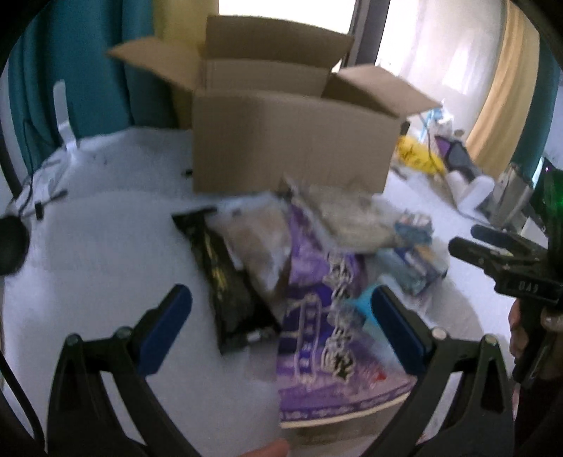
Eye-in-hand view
**Question:** Depth of point (x=159, y=267) from the viewer?
**Answer:** 17.5 cm or so.

**Question:** Depth of point (x=254, y=155) from the viewer?
**Answer:** 21.1 cm or so.

**Question:** Depth of point (x=122, y=175) from the viewer?
**Answer:** 25.1 cm or so.

**Question:** Depth of point (x=269, y=402) from the viewer?
**Answer:** 11.7 cm or so.

